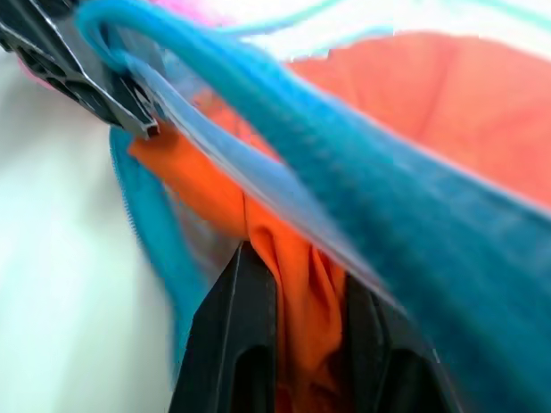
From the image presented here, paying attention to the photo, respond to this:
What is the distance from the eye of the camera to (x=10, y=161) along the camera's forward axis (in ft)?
0.587

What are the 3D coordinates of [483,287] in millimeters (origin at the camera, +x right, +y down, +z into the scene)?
(47, 18, 79)

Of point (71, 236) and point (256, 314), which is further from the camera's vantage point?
point (71, 236)

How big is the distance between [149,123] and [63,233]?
9.7 cm

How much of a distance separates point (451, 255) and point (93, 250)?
5.28 inches

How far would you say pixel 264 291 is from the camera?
0.066 meters

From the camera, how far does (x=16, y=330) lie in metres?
0.129

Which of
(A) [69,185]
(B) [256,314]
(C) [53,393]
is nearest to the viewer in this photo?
(B) [256,314]

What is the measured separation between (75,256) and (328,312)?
12.0 centimetres

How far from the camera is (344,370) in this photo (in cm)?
6.8

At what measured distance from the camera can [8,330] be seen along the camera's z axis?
0.129 metres

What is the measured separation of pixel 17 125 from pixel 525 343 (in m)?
0.241

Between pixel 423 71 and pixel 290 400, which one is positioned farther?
pixel 423 71

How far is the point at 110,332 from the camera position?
12.7 centimetres

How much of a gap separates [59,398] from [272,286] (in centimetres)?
9.8

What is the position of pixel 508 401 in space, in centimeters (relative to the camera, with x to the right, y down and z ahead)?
(4.0, 3.4, 6.1)

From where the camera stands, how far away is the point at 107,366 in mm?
120

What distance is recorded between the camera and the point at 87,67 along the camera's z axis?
77mm

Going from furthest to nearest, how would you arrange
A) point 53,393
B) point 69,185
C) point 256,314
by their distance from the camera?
point 69,185
point 53,393
point 256,314

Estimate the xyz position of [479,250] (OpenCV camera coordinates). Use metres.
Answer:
(0.052, 0.011, 0.089)

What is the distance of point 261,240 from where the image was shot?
75mm
